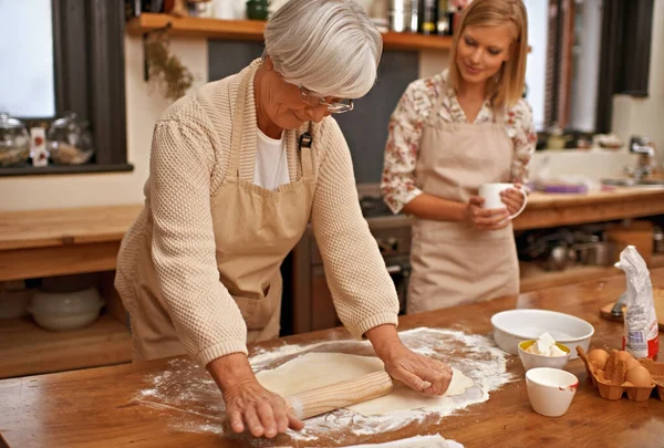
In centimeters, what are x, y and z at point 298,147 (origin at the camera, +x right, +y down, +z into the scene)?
(-7, -17, 155)

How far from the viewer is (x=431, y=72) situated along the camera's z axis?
3.84 metres

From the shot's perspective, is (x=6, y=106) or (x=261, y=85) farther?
(x=6, y=106)

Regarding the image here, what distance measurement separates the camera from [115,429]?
3.84ft

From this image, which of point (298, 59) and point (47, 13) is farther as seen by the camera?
point (47, 13)

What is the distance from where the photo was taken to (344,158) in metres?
1.58

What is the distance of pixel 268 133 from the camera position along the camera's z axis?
4.99 ft

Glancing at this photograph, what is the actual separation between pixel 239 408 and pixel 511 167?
1.51m

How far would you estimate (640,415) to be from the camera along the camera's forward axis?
4.15 ft

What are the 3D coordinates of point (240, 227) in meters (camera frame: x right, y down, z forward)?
(-0.20, 0.01, 1.54)

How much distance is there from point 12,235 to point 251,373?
4.89 feet

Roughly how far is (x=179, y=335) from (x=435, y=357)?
1.84 ft

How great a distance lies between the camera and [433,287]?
2.26m

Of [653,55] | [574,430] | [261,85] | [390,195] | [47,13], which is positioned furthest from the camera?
[653,55]

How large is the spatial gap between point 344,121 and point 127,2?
1191 mm

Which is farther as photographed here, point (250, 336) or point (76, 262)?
point (76, 262)

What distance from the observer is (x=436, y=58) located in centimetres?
384

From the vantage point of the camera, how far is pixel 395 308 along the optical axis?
1.52 m

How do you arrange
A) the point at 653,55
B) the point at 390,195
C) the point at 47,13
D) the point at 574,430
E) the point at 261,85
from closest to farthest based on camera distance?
the point at 574,430 → the point at 261,85 → the point at 390,195 → the point at 47,13 → the point at 653,55

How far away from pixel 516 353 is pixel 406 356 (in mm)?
293

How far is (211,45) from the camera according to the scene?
10.6 feet

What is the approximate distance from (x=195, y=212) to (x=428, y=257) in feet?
3.65

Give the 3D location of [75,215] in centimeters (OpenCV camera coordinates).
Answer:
(-101, -3, 281)
